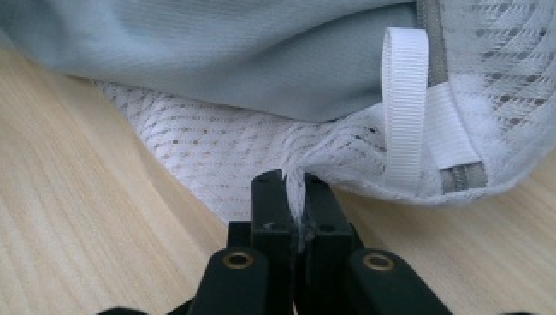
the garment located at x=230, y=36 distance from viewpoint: 113 mm.
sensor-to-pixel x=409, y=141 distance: 98 mm.
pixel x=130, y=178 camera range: 141 mm.
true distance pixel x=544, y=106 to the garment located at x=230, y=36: 90 mm.
